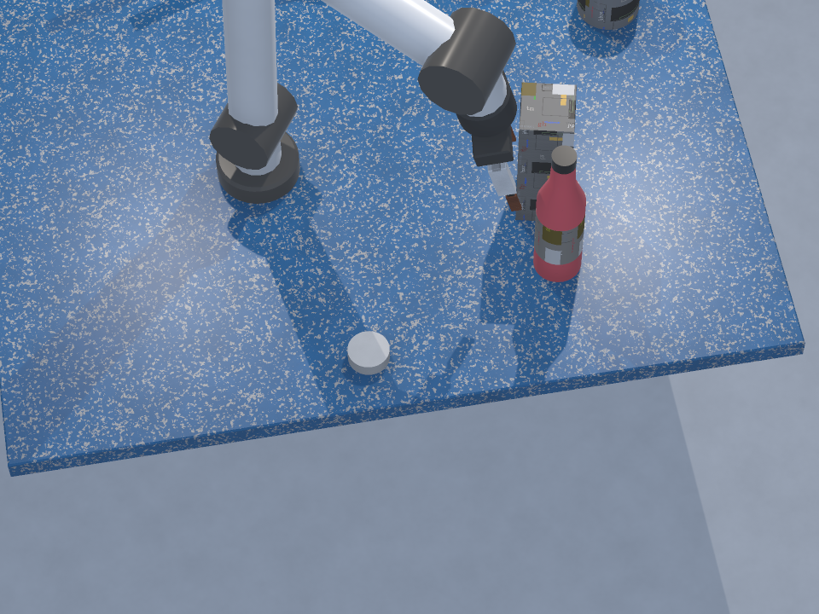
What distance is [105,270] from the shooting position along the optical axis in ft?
10.885

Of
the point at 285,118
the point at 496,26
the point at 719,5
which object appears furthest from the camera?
the point at 719,5

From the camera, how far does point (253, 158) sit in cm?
328.6

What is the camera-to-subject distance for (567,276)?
129.71 inches

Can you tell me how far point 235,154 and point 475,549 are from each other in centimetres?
91.2

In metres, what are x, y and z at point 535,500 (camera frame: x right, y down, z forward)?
(0.189, 0.291, 3.996)

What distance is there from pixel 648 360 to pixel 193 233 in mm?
596

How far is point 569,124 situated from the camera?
318.7 centimetres

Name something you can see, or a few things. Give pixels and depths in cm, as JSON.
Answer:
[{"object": "box", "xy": [542, 137], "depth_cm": 319.4}]

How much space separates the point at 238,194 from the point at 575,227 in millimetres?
445

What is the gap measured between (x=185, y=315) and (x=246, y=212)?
168 millimetres

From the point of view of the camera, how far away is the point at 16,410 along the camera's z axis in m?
3.214

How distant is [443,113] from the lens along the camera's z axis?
3.438 m

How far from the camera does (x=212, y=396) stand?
322.0cm

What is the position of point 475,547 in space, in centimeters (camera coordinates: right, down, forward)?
(9.8, 35.9, 395.5)

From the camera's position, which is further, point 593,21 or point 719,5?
point 719,5

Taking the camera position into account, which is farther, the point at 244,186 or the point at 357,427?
the point at 357,427

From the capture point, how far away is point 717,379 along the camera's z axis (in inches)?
161.50
